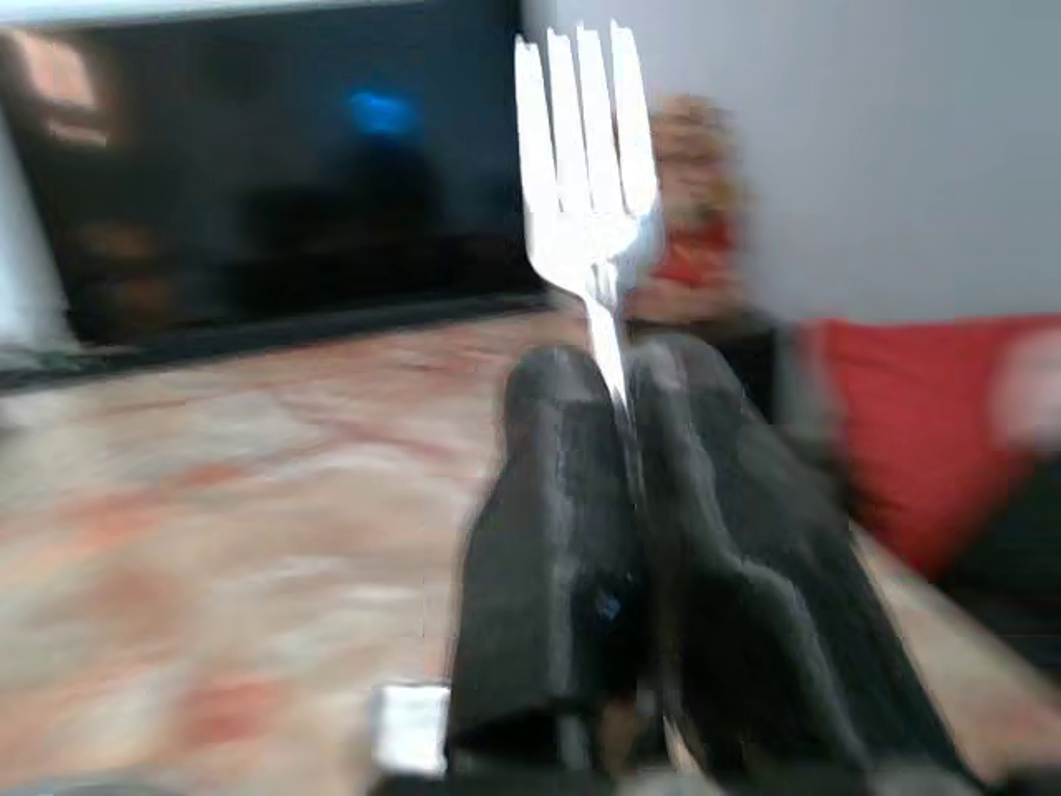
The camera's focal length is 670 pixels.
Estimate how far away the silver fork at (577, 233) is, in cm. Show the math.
Actual span ≈ 2.4 cm
Opposite edges: (528, 240), (662, 222)
Span in pixels = √((662 - 528)² + (240 - 222)²) = 135 px
Distance = focal length · actual span / span in pixels = 670 · 2.4 / 135 = 11.9 cm
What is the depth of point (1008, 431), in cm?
82.4
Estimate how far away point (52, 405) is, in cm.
88.7
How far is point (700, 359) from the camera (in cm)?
8.6
